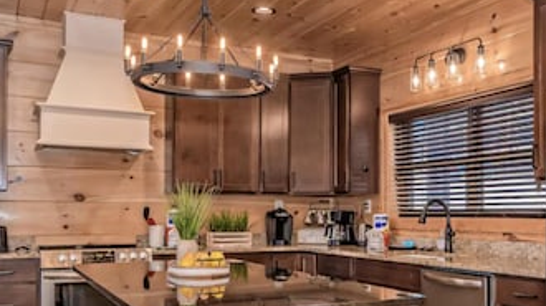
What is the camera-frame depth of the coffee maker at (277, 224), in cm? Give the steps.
Edges: (279, 207), (279, 246)
Real size across the view ≈ 33.6 cm
Apparent size = 246 - 207 = 39 px
Focal length ≈ 660 px
Distance = focal length · real size / apparent size = 660 · 33.6 / 39 = 568.6 cm
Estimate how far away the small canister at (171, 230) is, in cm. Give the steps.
Edges: (171, 208), (172, 247)
Real size across the view ≈ 30.6 cm
Apparent size = √((172 - 171)² + (247 - 208)²) = 39 px
Distance = focal length · real size / apparent size = 660 · 30.6 / 39 = 517.8 cm
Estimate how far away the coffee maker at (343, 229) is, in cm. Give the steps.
Edges: (340, 209), (340, 245)
Real size across the view ≈ 31.2 cm
Apparent size = 245 - 209 = 36 px
Distance = focal length · real size / apparent size = 660 · 31.2 / 36 = 572.0 cm
